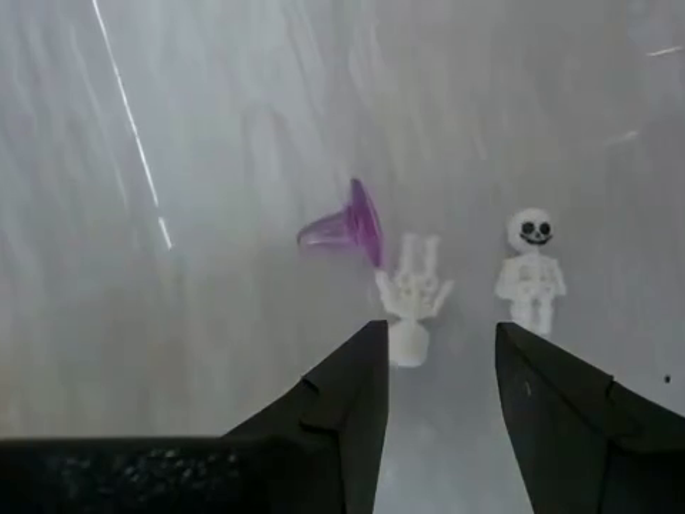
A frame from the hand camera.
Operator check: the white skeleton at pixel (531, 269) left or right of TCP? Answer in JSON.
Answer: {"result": "right"}
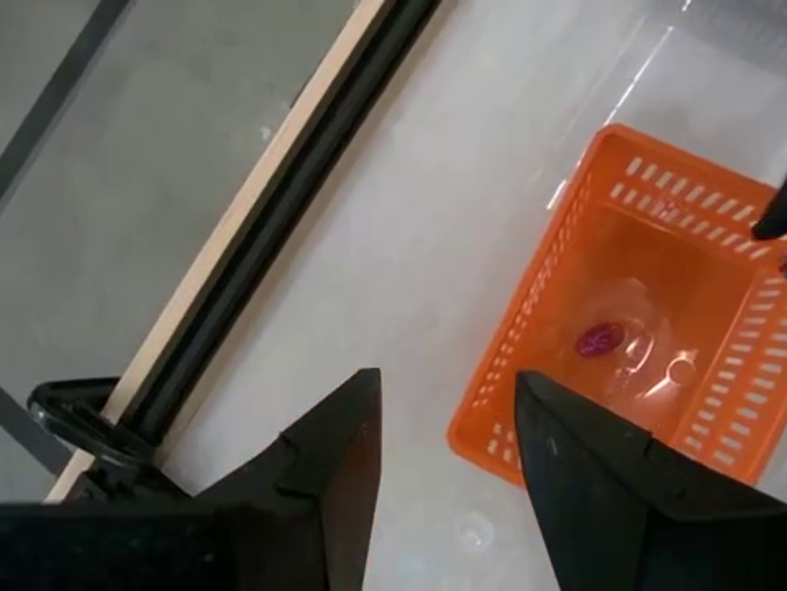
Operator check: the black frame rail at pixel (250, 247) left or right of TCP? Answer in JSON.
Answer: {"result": "left"}
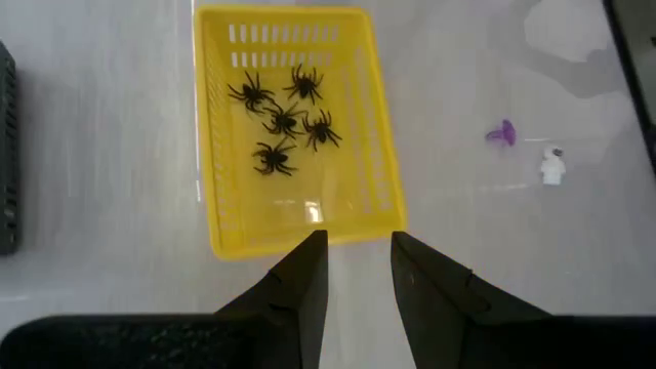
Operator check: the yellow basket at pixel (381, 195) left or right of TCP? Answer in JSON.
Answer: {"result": "right"}
